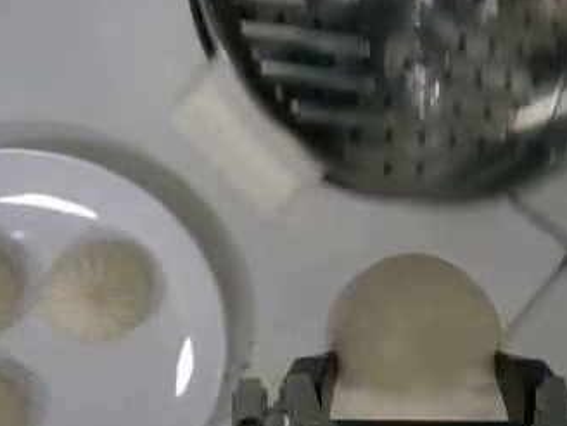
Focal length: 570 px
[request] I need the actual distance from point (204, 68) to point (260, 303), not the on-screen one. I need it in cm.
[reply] 21.6
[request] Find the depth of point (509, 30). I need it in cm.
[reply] 38.2
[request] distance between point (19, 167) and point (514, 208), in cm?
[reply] 45.2
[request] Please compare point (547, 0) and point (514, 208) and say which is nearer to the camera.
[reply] point (547, 0)
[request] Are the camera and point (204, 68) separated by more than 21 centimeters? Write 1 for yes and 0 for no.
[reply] 1
